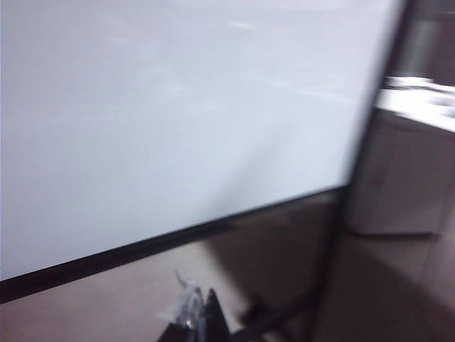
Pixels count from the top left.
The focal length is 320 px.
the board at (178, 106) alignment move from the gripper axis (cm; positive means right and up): [-7.1, -5.8]
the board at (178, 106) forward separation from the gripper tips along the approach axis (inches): 14.5
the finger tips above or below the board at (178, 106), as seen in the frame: below
